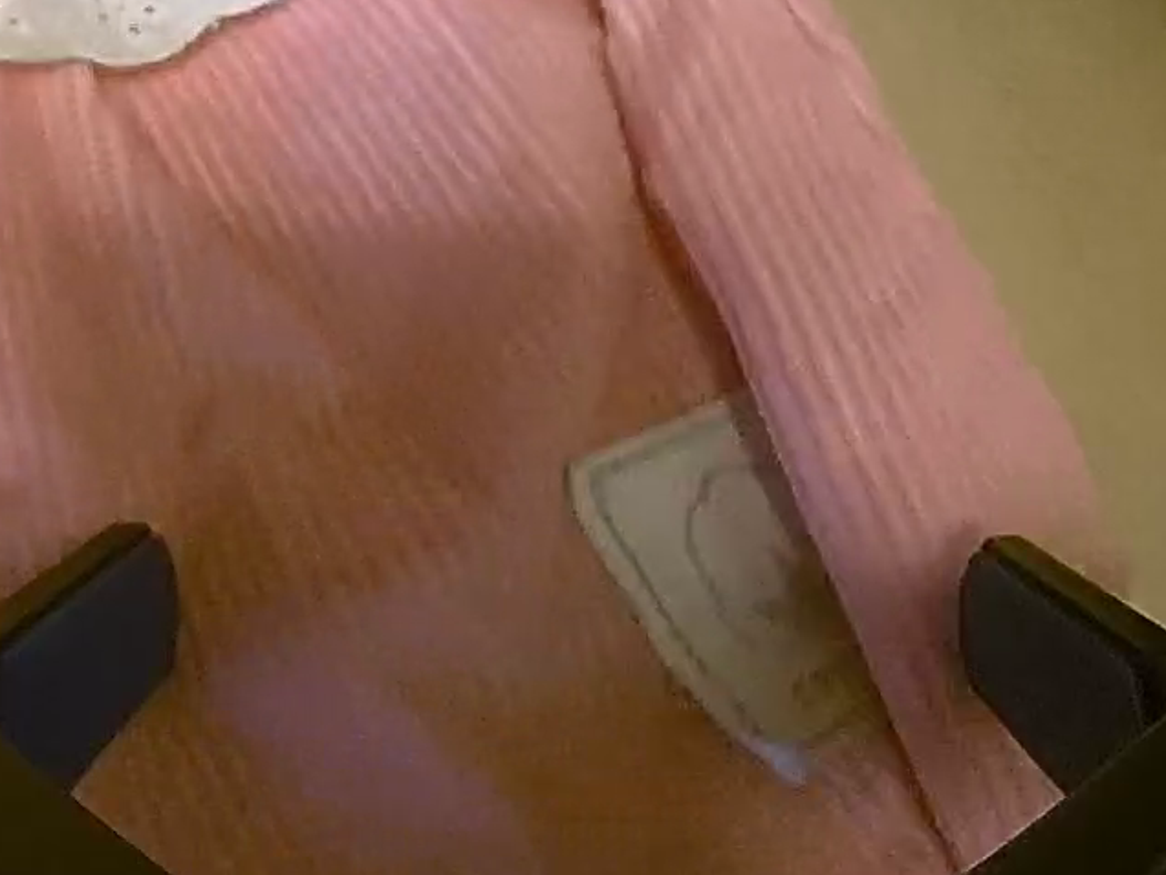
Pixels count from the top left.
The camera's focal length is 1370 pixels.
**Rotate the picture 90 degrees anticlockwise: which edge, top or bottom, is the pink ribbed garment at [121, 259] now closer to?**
bottom

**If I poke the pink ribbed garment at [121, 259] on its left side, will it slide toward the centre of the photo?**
yes

